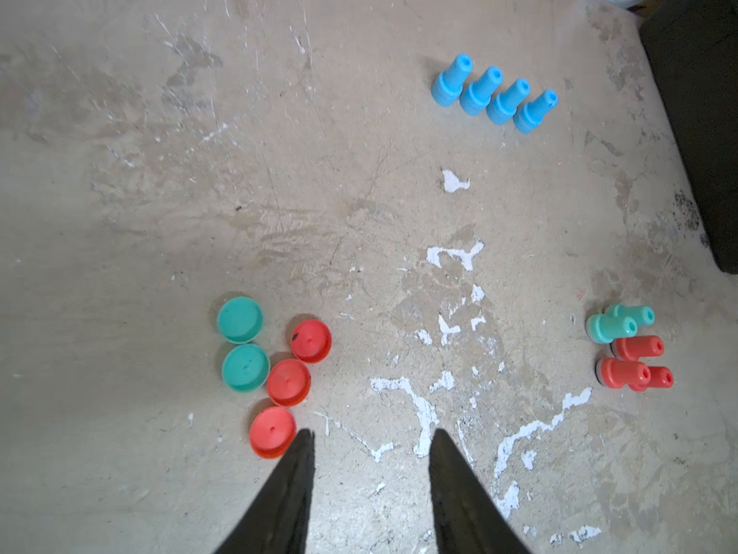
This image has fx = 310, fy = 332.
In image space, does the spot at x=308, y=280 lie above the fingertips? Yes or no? Yes
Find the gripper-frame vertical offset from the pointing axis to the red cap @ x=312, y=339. Down 4.2 cm
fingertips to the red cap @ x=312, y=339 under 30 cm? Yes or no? Yes
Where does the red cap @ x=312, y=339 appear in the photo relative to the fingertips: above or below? Above
